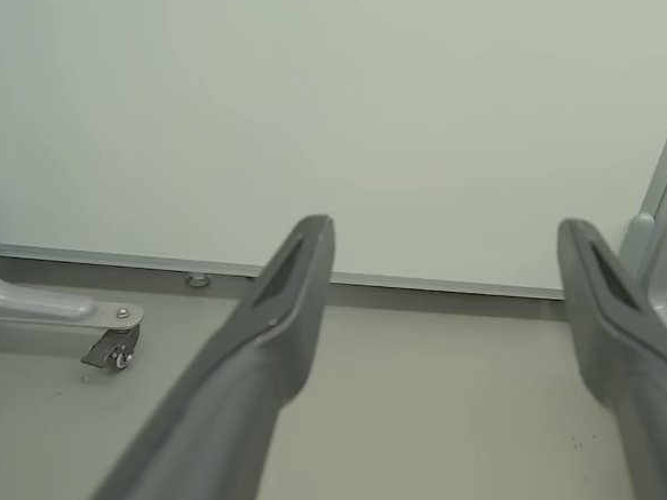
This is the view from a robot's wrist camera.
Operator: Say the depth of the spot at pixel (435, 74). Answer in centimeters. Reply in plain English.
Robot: The z-distance from the camera to the spot at pixel (435, 74) is 72.1 cm.
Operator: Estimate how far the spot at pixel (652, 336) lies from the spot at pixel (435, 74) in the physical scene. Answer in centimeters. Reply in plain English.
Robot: Measured point to point, the spot at pixel (435, 74) and the spot at pixel (652, 336) are 70.1 cm apart.
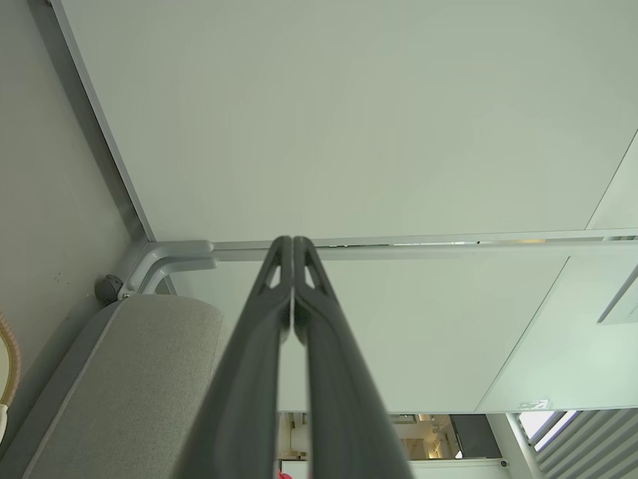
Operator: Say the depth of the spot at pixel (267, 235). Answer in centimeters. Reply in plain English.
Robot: The z-distance from the camera to the spot at pixel (267, 235) is 86.9 cm.
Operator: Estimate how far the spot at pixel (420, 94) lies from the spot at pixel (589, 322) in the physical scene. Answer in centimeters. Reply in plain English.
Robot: Measured point to point, the spot at pixel (589, 322) and the spot at pixel (420, 94) are 102.4 cm apart.
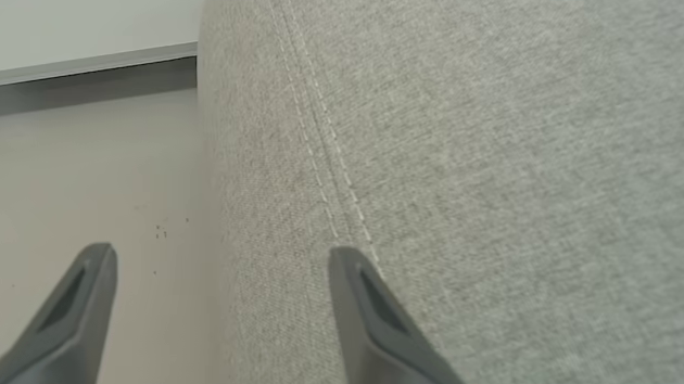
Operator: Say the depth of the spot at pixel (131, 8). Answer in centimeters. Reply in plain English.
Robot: The z-distance from the camera to the spot at pixel (131, 8) is 61.7 cm.
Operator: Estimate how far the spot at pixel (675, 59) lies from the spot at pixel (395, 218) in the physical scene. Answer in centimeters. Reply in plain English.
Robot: Measured point to point, the spot at pixel (395, 218) and the spot at pixel (675, 59) are 8.1 cm apart.
